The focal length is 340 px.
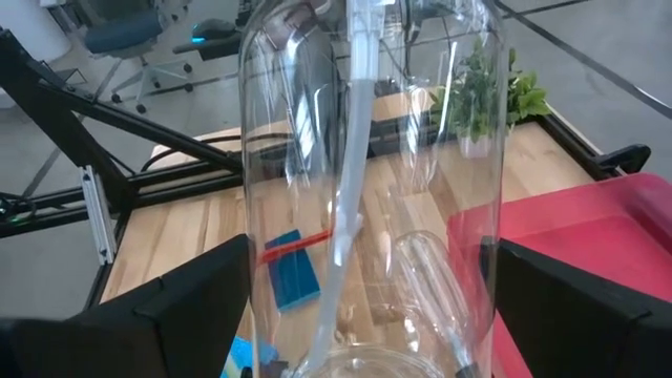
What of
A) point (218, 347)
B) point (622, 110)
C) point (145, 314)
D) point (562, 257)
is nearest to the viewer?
point (145, 314)

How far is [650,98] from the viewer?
1927mm

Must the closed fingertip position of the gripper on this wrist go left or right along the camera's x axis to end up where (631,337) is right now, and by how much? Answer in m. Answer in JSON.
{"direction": "right", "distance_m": 0.041}

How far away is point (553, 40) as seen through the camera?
2.634 metres

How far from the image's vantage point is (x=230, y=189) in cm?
60.4

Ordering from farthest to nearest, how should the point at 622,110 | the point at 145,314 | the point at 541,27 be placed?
the point at 541,27
the point at 622,110
the point at 145,314

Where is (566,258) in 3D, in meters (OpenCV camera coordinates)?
(0.285, 0.085, 0.417)

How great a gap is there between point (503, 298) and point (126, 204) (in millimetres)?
624

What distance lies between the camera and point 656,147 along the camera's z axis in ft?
5.479

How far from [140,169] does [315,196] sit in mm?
610

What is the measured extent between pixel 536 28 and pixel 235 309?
3.485m

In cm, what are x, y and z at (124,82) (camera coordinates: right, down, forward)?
(-160.9, -81.6, 257.0)

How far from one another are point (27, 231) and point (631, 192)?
0.908 meters

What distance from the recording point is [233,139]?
2.246 feet

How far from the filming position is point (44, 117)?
0.387 m

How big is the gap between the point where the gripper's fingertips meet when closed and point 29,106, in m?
0.451

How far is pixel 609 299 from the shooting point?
65 millimetres

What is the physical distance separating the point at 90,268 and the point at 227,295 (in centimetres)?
55.7

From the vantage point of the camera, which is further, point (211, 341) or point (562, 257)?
point (562, 257)

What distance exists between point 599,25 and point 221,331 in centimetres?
353.6

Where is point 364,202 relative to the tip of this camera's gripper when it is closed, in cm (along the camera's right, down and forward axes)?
(-0.3, -1.5, -1.9)

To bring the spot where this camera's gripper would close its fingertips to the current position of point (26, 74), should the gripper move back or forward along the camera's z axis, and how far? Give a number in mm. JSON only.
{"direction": "forward", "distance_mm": 244}

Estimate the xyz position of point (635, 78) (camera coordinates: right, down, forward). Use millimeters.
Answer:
(1852, -689, 2087)

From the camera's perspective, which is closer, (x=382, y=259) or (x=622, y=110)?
(x=382, y=259)

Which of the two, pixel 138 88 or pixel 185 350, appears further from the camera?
pixel 138 88

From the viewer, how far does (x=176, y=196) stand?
0.598m

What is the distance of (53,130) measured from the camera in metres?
0.401
